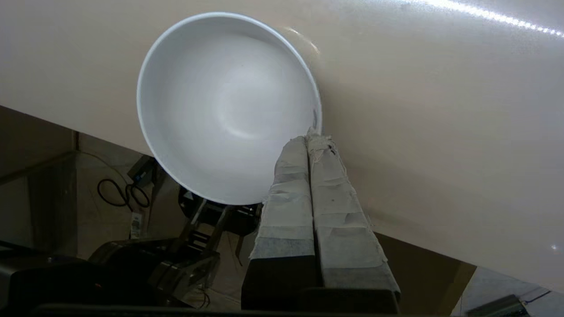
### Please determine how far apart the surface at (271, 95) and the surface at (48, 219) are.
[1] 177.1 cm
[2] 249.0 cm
1

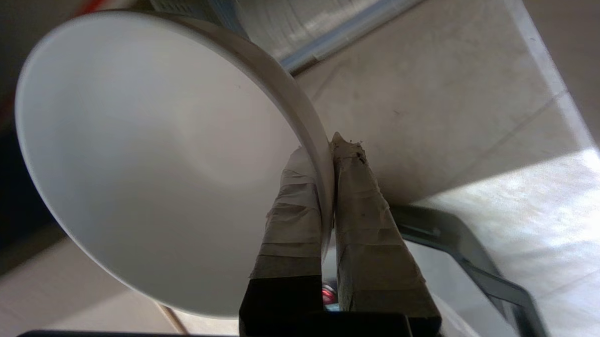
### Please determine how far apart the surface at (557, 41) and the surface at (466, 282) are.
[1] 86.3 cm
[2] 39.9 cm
2

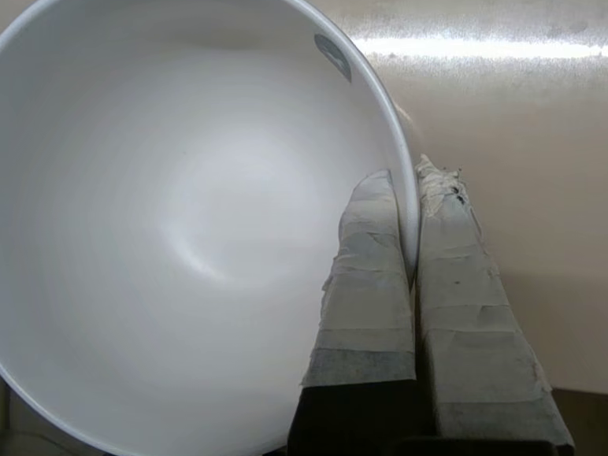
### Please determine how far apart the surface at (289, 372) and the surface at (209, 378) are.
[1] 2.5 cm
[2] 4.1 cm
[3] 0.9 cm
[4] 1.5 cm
1

